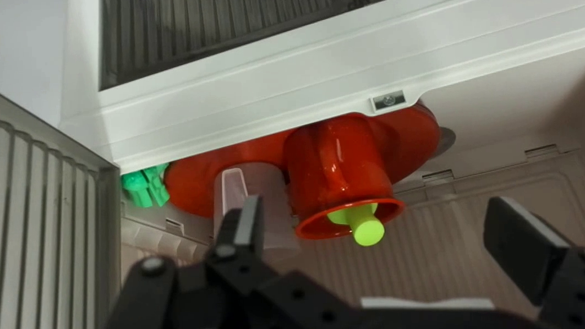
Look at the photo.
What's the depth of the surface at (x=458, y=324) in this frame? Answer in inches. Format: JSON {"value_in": 3.6}
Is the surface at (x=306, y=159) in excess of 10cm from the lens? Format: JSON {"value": true}
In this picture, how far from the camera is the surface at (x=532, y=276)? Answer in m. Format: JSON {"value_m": 0.131}
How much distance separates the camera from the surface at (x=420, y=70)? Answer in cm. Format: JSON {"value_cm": 24.3}
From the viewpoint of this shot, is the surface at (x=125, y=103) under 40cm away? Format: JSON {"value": true}
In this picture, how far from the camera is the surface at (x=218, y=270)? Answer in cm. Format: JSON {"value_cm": 10.6}
